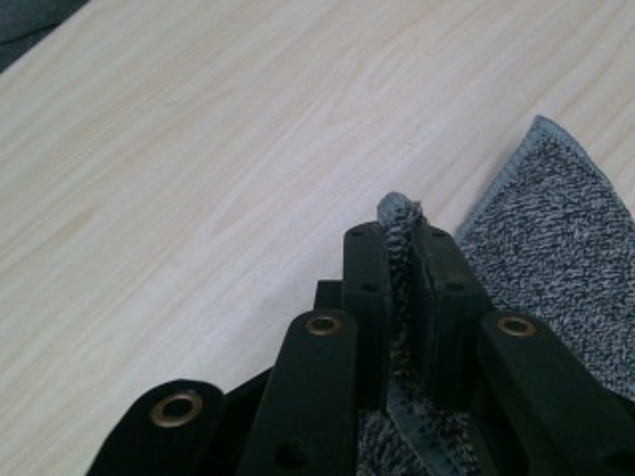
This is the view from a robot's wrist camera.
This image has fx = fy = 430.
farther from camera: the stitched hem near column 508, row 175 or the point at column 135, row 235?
The point at column 135, row 235 is further away.
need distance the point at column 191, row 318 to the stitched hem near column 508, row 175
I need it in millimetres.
The distance is about 147 mm.
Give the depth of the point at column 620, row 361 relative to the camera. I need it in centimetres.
14.1 cm from the camera.
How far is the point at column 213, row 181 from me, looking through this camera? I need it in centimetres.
Looks like 20.8 cm.
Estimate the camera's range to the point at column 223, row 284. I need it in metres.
I'd estimate 0.191 m.
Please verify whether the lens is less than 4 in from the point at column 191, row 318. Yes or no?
No
